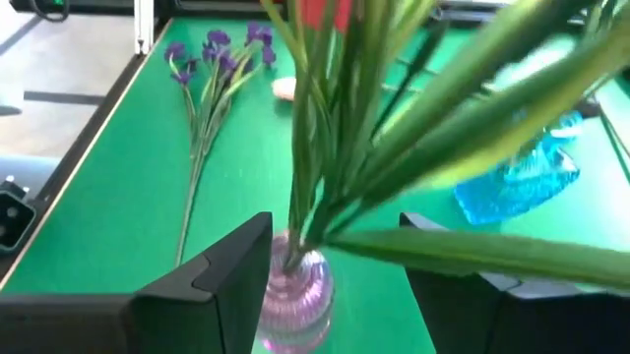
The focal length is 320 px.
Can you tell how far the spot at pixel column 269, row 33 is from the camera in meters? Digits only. 0.446
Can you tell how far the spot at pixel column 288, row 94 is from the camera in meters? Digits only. 0.409
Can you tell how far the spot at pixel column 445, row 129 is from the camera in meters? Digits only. 0.071
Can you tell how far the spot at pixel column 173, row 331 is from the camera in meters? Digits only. 0.042
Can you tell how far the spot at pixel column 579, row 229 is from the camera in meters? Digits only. 0.322
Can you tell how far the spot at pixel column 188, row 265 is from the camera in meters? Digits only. 0.068
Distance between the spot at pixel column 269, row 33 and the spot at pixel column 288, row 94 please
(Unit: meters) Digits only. 0.106
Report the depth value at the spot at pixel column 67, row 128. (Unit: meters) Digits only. 1.471
